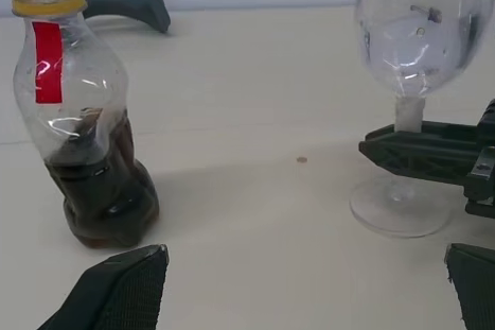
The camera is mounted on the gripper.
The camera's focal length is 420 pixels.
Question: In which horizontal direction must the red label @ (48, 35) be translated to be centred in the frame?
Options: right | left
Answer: right

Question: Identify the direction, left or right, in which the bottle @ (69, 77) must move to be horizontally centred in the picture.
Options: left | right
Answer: right

